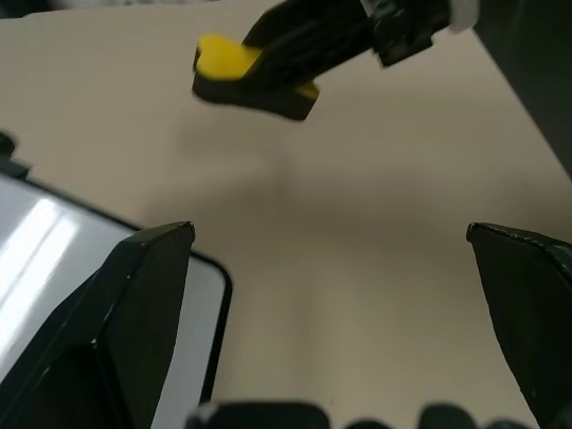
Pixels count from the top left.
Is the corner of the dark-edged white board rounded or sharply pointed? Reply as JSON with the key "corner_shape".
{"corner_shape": "rounded"}
Tell me how far into the scene point (x=156, y=354) sits, measured from the camera. No need to be exact.
3 inches
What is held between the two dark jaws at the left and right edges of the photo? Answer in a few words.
nothing, they are open
From the camera's point of view, is point (x=174, y=269) or the eraser at (x=225, y=57) farther away?
the eraser at (x=225, y=57)
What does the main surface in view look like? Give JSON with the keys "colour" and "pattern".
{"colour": "beige", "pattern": "plain"}
